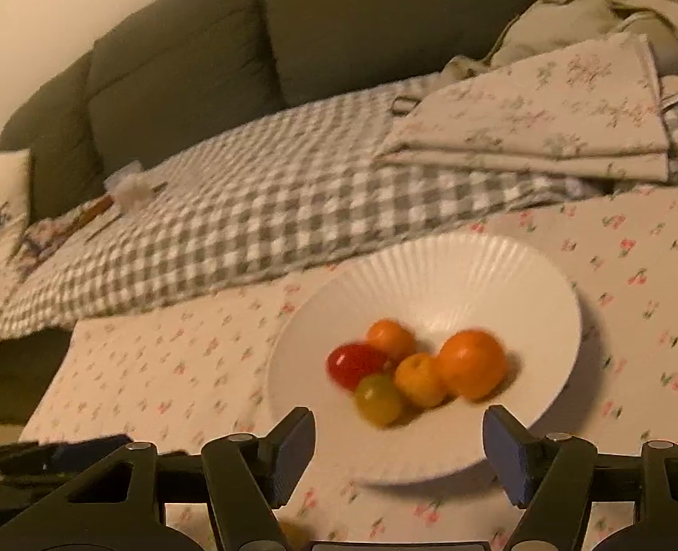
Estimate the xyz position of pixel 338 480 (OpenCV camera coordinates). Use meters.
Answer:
(-0.003, 0.130, 0.276)

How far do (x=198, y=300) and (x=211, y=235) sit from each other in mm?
78

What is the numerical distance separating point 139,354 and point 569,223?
0.476 meters

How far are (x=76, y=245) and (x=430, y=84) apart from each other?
0.755m

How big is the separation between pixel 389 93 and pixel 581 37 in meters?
0.361

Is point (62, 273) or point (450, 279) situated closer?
point (450, 279)

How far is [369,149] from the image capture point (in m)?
0.546

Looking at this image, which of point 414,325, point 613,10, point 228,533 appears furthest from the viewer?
point 613,10

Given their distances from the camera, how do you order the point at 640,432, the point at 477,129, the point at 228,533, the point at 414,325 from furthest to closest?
the point at 477,129, the point at 414,325, the point at 640,432, the point at 228,533

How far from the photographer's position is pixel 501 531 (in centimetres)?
20.4

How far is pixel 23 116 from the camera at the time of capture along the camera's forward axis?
4.037 feet

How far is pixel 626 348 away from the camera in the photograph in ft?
0.828

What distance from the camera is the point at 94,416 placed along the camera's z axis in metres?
0.450

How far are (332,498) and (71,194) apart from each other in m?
1.273

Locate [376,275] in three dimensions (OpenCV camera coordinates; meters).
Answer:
(0.030, 0.000, 0.377)

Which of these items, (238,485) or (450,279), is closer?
(238,485)

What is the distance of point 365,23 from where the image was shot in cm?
82.0

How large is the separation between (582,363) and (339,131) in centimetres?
51.2

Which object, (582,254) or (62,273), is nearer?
(582,254)

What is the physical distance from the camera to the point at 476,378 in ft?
0.814

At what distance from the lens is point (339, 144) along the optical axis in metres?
0.599

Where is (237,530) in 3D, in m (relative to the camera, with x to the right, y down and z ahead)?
(-0.017, 0.038, 0.062)

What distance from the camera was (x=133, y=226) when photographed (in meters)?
0.672
